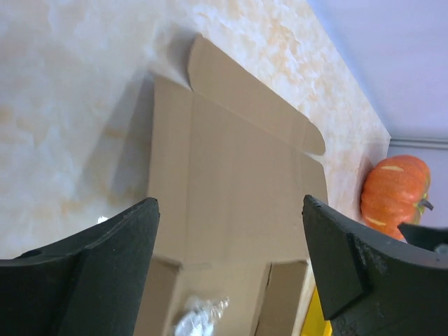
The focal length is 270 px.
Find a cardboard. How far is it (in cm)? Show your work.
Location: (234, 171)
Opposite edges: (231, 59), (241, 261)
Size in pixels = sqrt((241 - 231)**2 + (261 - 59)**2) = 202 px
Actual size ~ 24.2 cm
Distance = focal length * actual size / size in pixels = 270 * 24.2 / 202 = 32.3 cm
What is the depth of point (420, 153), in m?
0.881
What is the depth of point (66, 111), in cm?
21.5
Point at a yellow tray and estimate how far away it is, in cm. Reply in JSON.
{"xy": [316, 325], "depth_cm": 57.3}
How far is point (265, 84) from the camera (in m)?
0.388
